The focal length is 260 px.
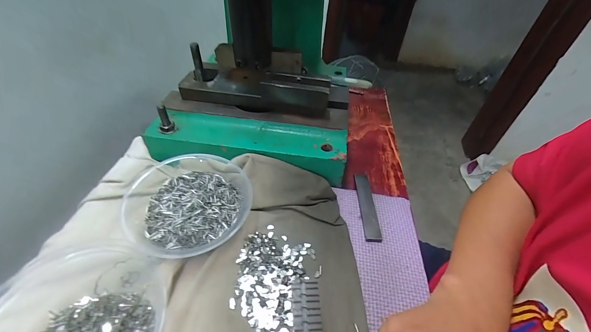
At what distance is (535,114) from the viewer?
1206 mm

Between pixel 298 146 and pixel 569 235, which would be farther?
pixel 298 146

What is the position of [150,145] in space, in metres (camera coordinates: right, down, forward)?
(-0.191, -0.027, 0.348)

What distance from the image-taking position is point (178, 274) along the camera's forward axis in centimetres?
25.1

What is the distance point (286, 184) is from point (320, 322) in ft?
0.480

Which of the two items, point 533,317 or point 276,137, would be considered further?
point 276,137

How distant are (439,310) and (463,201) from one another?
4.272 feet

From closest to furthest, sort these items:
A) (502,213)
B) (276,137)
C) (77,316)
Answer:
(77,316) < (502,213) < (276,137)

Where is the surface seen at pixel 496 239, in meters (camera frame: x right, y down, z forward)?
(0.192, 0.070, 0.252)

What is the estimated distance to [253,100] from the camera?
0.358 meters

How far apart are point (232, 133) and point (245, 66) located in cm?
8.4

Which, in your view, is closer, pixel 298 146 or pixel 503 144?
pixel 298 146

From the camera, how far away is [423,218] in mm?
1202

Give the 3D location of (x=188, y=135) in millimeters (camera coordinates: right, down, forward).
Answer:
(-134, -38, 333)

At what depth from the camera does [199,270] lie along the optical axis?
25.6 cm

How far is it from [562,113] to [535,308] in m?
1.469

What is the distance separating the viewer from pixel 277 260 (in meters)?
0.265

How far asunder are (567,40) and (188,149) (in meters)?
1.396

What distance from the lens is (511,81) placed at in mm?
1190

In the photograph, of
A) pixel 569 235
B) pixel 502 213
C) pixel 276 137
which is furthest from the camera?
pixel 276 137

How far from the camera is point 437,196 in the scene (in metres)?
1.308

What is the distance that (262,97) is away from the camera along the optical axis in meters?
0.346

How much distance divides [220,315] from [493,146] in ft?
5.172
